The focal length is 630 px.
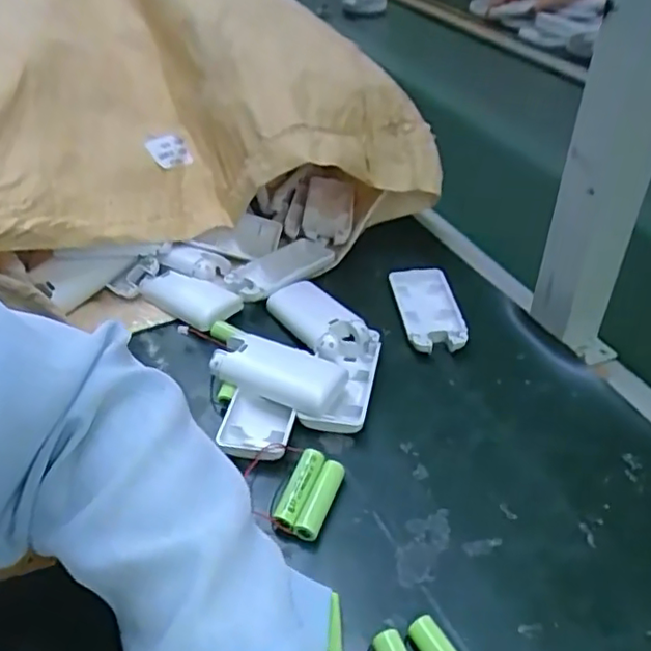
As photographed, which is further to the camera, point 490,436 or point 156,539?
point 490,436

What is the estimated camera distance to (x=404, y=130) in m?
0.530

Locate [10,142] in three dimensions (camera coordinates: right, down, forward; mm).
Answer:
(-233, -135, 469)

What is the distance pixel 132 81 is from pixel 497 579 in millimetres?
497

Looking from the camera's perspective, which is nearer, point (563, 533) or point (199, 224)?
point (563, 533)

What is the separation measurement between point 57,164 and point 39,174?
0.024 meters

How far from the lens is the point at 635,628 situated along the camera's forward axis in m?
0.318

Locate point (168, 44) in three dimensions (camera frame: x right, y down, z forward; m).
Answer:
(-0.139, -0.249, 0.561)

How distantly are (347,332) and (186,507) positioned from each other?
22.3 centimetres

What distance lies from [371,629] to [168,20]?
507 mm

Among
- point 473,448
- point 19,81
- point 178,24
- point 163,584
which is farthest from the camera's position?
point 178,24

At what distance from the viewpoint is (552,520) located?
0.367 metres

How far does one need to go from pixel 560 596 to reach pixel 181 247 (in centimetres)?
38.1

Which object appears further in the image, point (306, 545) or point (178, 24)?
point (178, 24)

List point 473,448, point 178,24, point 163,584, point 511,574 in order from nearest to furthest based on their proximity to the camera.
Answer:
point 163,584, point 511,574, point 473,448, point 178,24

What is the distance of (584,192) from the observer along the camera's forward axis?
0.403m

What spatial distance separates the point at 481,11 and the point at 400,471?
1.013 metres

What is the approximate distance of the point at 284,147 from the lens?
481mm

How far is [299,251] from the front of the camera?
56.0cm

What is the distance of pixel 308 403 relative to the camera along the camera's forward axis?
413mm

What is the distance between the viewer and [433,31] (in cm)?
113.1

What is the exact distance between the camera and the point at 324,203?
597mm

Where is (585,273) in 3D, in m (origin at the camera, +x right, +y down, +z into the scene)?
(0.184, -0.037, 0.450)
